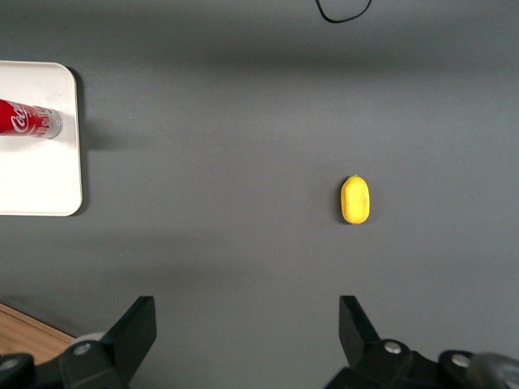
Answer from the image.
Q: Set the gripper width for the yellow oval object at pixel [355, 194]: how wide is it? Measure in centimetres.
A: 4.8
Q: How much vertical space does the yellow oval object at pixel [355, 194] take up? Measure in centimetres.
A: 4.9
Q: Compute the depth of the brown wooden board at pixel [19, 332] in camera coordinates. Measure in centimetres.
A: 55.1
